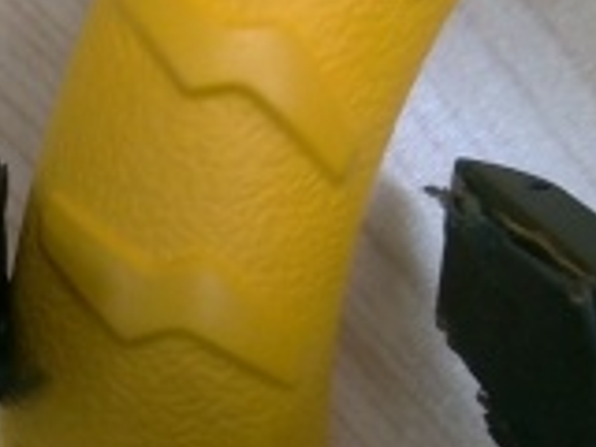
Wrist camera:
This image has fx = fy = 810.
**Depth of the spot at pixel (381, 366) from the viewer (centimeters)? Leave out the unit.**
12.7

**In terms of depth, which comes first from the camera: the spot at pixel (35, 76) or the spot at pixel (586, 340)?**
spot at pixel (586, 340)

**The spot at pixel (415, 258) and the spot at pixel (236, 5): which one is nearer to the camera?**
spot at pixel (236, 5)

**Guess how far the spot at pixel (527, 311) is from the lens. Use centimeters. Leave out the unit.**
8.3

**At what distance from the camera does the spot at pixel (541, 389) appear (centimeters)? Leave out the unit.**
8.2

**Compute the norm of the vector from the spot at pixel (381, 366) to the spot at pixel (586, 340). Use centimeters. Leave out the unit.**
5.6

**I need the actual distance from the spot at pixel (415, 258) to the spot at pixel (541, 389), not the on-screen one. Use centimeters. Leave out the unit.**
4.7

